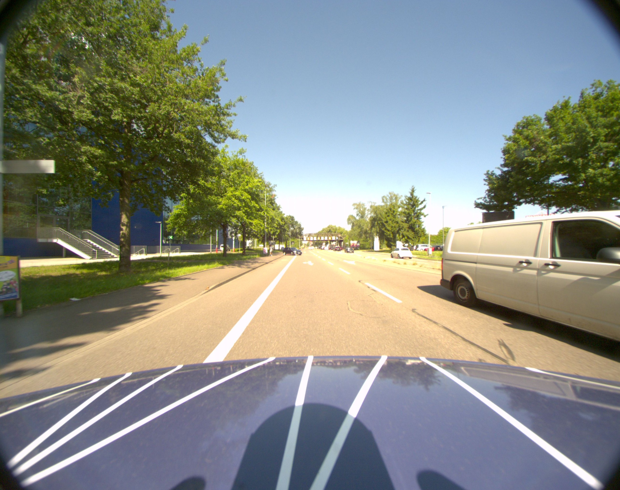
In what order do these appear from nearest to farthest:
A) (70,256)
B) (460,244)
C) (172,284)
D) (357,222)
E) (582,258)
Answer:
(582,258)
(460,244)
(172,284)
(70,256)
(357,222)

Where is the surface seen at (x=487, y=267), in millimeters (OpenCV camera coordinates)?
(3545, 395, 4384)

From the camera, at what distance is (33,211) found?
2668cm

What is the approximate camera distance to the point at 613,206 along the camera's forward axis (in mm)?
16202

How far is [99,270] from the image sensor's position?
45.8 ft

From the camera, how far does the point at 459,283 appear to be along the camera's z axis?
5.10 metres

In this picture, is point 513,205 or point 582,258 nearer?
point 582,258

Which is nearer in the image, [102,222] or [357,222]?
[102,222]

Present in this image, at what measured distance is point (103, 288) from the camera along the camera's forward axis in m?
7.05

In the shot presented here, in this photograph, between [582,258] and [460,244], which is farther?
[460,244]

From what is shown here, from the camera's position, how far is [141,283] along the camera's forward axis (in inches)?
331

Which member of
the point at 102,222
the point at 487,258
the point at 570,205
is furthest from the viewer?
the point at 102,222

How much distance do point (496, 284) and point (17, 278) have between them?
31.3 feet

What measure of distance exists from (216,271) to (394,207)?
47915 millimetres

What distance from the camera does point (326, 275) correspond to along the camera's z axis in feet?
38.9

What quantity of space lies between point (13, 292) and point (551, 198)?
29691mm

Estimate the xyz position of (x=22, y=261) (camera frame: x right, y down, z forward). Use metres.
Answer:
(-23.19, 1.10, 17.49)

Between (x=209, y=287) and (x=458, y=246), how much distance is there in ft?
27.3

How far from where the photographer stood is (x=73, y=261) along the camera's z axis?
59.1 ft

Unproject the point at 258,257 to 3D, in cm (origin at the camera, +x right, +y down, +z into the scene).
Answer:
(-678, 135, 2828)

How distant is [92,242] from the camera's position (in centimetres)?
2234

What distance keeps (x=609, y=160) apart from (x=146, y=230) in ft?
165

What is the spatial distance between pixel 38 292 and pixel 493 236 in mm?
12630
